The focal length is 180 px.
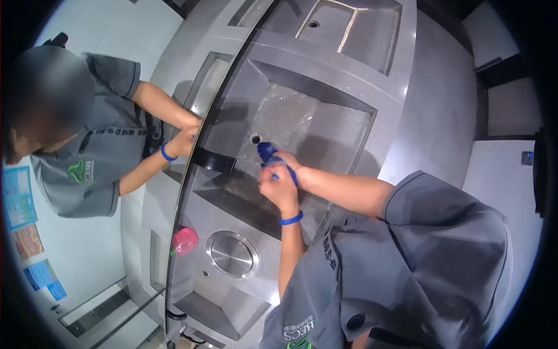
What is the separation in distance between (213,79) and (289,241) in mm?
559

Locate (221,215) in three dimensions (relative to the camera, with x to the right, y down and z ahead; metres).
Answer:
(-0.178, 0.144, 0.565)

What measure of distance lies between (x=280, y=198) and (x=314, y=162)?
277mm

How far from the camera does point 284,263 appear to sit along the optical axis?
0.359 meters

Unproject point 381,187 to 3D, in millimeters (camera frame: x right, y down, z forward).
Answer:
(206, 29, 305)

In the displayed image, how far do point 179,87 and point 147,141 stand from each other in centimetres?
23.6

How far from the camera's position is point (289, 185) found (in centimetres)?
38.8

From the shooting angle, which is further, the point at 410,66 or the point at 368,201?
the point at 410,66

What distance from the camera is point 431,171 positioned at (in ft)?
3.740

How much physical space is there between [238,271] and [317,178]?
452 millimetres

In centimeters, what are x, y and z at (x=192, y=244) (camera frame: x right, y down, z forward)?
(-30.7, 26.6, 57.4)

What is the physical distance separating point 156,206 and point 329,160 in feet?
2.325

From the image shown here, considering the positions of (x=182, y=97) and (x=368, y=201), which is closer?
(x=368, y=201)

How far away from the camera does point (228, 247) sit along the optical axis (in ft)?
1.885

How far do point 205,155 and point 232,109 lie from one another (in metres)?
0.238

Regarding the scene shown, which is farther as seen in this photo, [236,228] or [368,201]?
[236,228]

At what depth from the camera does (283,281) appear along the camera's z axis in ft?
1.083

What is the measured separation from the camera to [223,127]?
0.577m

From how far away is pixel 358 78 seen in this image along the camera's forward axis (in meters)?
0.441

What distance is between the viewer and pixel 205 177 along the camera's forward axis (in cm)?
60.8

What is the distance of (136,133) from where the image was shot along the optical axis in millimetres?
365
